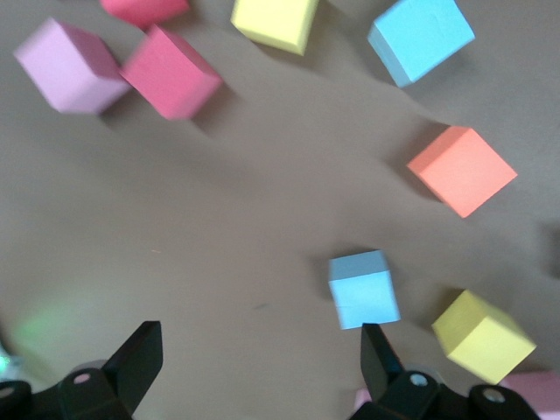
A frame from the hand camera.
in-plane offset from the gripper axis to the orange cube at pixel (460, 171) ... right by 17 cm and up by 9 cm
the light blue cube at pixel (364, 289) distance along gripper axis ... 19 cm
the light blue cube at pixel (364, 289) horizontal offset from tool tip ... right by 9 cm
the red cube at pixel (171, 72) left/right from fingers ... left by 10 cm
the orange cube at pixel (460, 171) approach depth from the jaw tips ... 15 cm
